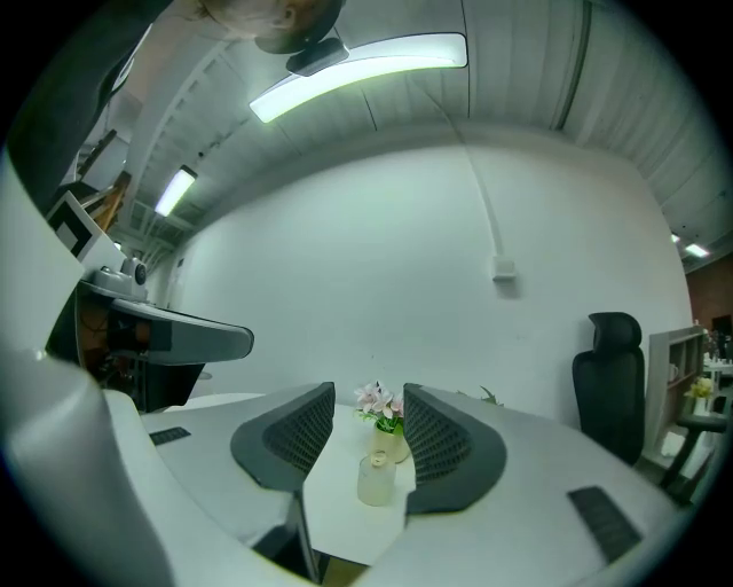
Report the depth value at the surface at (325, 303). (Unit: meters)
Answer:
Approximately 0.760 meters.
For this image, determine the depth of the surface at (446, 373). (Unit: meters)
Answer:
Approximately 0.545 meters.
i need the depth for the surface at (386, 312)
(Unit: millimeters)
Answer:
Approximately 666 millimeters.
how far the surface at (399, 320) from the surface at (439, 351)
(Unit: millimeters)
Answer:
Approximately 184 millimeters.
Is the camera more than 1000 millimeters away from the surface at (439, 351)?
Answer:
No.
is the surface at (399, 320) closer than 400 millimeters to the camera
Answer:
No.
